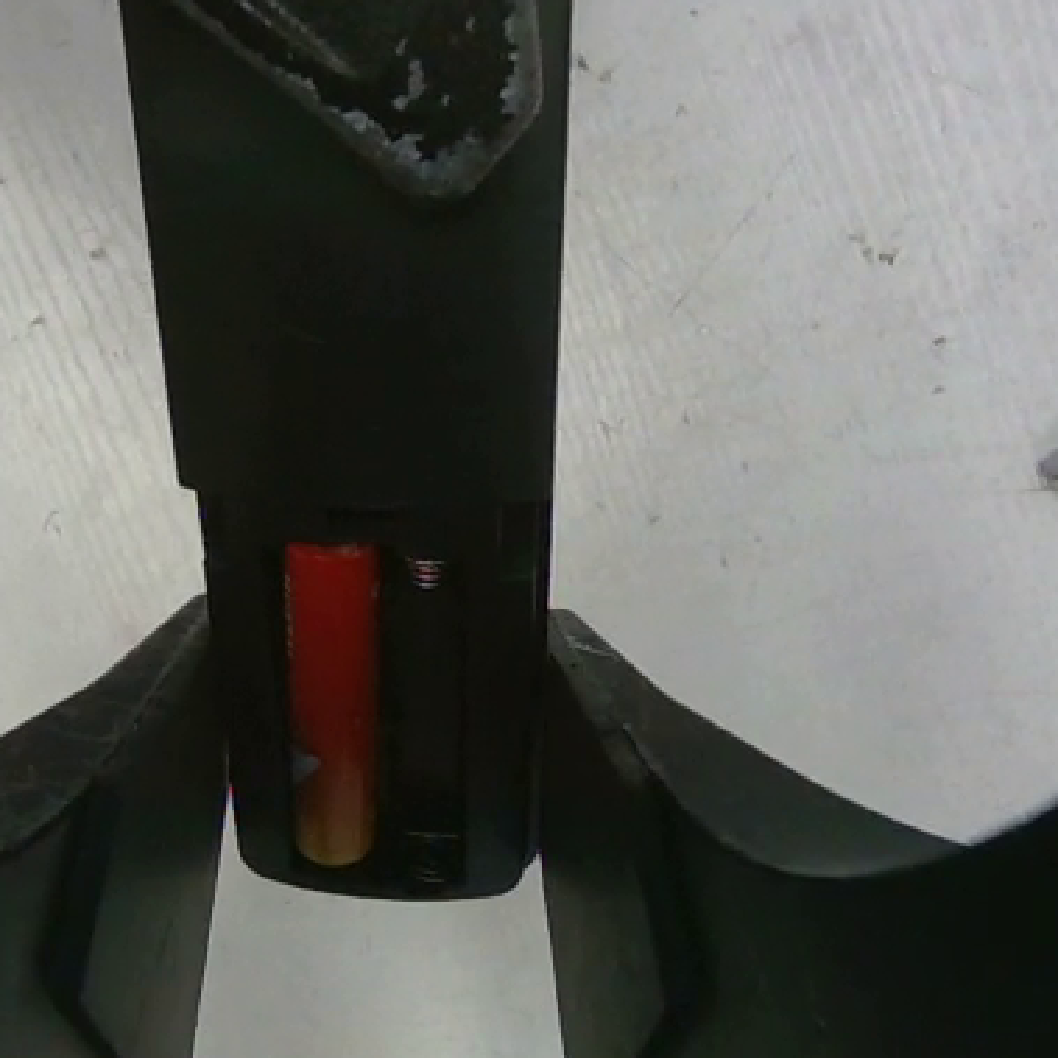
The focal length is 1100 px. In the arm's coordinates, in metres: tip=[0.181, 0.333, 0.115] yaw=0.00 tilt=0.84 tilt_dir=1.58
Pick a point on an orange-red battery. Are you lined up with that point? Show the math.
Orange-red battery: pixel (330, 579)
Where the gripper would land if lowered straight down: (379, 631)
Gap right in the image ≈ -0.004 m
Gap up in the image ≈ 0.010 m
Image right, in the arm's axes = (cos(yaw), sin(yaw)) = (cos(0.00), sin(0.00)) = (1.000, 0.000)
Image up, in the arm's axes = (-sin(yaw), cos(yaw)) = (0.000, 1.000)
Move = gap right · image right + gap up · image up = -0.004 · (1.000, 0.000) + 0.010 · (0.000, 1.000) = (-0.004, 0.010) m
Target = tip + move = (0.181, 0.333) + (-0.004, 0.010) = (0.177, 0.343) m
Length of the move = √((-0.004)² + 0.010²) = 0.011 m
Lined up (within 0.02 m)? 0.011 < 0.02, so yes
